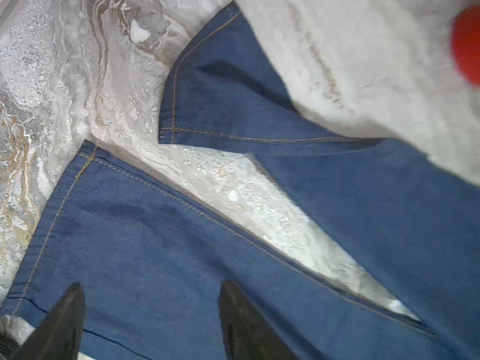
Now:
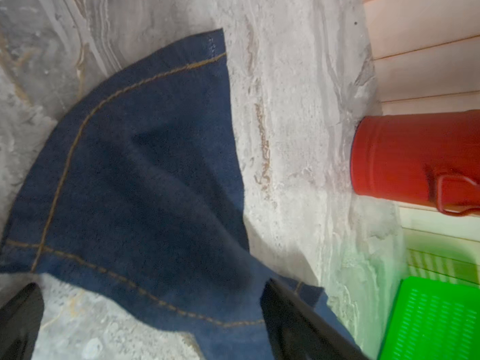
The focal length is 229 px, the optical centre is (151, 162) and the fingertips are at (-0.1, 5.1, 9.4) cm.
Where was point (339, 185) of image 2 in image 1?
[441, 83]
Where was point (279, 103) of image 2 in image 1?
[333, 38]
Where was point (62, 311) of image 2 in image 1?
[215, 174]
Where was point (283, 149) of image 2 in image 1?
[348, 69]
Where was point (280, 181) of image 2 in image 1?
[352, 92]
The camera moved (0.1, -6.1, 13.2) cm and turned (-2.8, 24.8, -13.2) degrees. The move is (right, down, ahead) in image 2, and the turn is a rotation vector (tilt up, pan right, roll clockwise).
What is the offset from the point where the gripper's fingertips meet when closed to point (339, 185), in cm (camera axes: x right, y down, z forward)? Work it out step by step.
In image 1: (441, 83)
Lens distortion: small
Without the rotation = (441, 83) rotated by (2.8, -24.8, 13.2) degrees = (276, 136)
Disparity in x = 276 - 339 = -63 px
Pixels from centre = 276 - 151 = 125 px
Depth = (focal length * move right - pixels from centre * move ahead) / disparity = (229 * 0.1 - 125 * 13.2) / (-63) = (22.9 - 1650) / (-63) = -1627.1 / (-63) = 25.8 cm
Right of the camera: about 21.2 cm
Down from the camera: about 2.4 cm
Offset = (right, down, depth) - fingertips = (21.2, 2.4, 25.8) - (-0.1, 5.1, 9.4) = (21.3, -2.7, 16.4) cm
Is that point where the fingertips would close? no
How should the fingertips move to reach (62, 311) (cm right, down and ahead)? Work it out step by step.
In image 1: (215, 174)
Lens distortion: small
Without the rotation = (215, 174) rotated by (2.8, -24.8, 13.2) degrees = (112, 165)
Disparity in y = 165 - 311 = -146 px
Pixels from centre = 165 - 162 = 3 px
Depth = (focal length * move down - pixels from centre * move ahead) / disparity = (229 * (-6.1) - 3 * 13.2) / (-146) = (-1396.9 - 39.6) / (-146) = -1436.5 / (-146) = 9.8 cm
Right of the camera: about -3.8 cm
Down from the camera: about 6.0 cm
Offset = (right, down, depth) - fingertips = (-3.8, 6.0, 9.8) - (-0.1, 5.1, 9.4) = (-3.7, 0.9, 0.4) cm
Is that point where the fingertips would close? maybe
